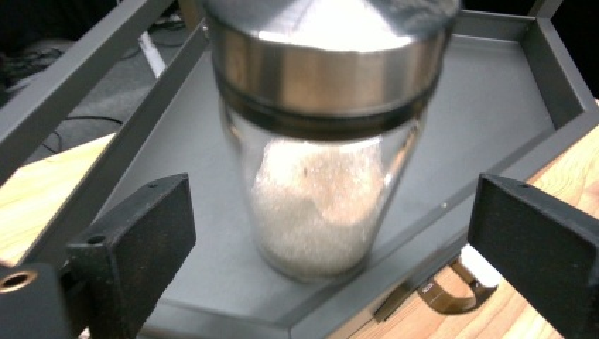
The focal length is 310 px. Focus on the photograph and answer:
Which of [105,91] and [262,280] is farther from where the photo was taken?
[105,91]

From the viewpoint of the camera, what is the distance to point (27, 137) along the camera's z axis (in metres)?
0.129

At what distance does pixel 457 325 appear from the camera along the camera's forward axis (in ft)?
0.659

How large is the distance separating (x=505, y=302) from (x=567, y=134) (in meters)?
0.119

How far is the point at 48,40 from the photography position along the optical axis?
1802 mm

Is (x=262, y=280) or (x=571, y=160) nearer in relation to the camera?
(x=262, y=280)

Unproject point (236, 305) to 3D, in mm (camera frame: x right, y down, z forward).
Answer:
(-30, 65, 145)

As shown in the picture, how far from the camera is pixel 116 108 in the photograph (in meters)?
1.729

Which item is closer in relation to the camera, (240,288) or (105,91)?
(240,288)

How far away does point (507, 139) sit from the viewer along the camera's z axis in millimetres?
198

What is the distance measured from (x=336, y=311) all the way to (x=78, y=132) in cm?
193.4

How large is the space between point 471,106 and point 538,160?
75 millimetres

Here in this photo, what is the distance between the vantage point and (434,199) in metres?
0.173

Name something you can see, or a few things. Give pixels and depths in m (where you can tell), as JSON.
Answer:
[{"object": "glass jar", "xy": [321, 198]}, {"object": "dark grey tray", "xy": [495, 92], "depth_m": 0.227}]

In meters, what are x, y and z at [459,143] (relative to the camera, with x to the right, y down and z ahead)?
(0.104, -0.017, 0.198)

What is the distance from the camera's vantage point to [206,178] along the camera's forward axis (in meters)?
0.193

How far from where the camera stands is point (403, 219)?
0.166m

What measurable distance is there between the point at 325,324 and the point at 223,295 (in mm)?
61
